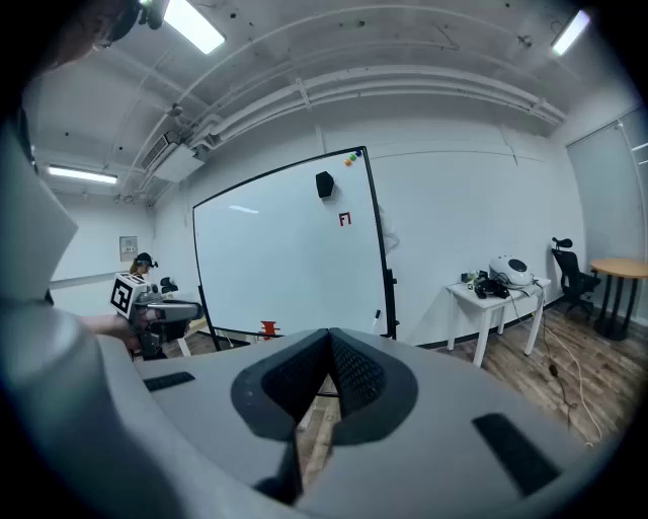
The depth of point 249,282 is 815 millimetres.
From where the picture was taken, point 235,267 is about 833 millimetres away.
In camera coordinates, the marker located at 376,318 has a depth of 653 millimetres.
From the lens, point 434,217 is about 1353 millimetres away.
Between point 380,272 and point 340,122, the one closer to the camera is point 380,272.
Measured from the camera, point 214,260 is 876 millimetres away.
